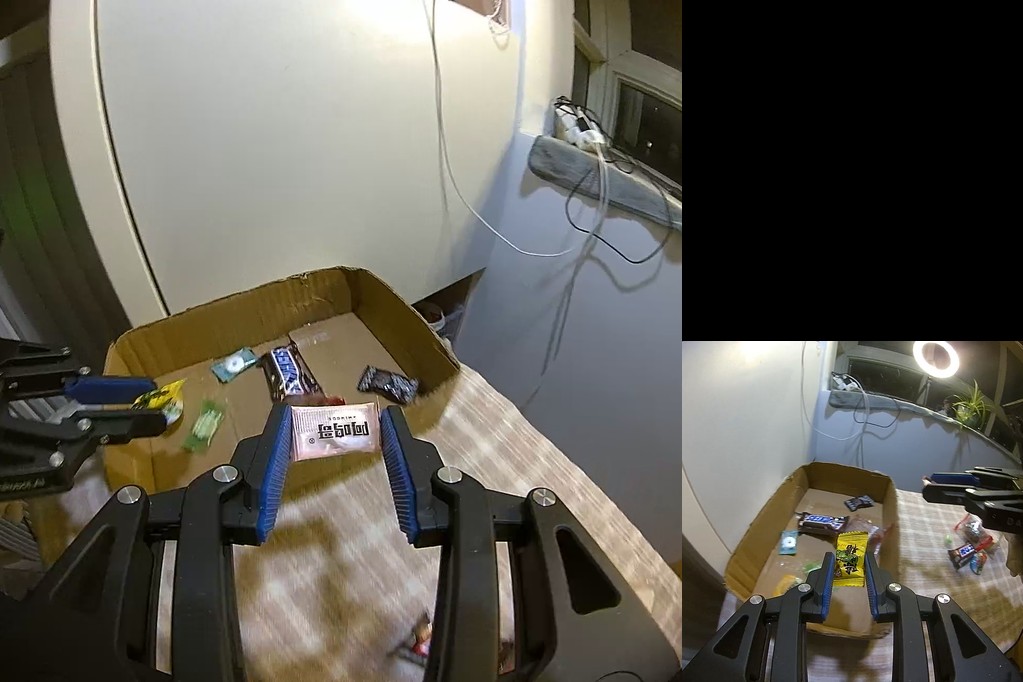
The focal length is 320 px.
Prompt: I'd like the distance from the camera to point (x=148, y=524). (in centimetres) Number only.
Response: 6.0

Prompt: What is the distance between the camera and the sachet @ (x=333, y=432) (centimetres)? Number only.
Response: 12.9

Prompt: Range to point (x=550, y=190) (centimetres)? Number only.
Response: 45.3

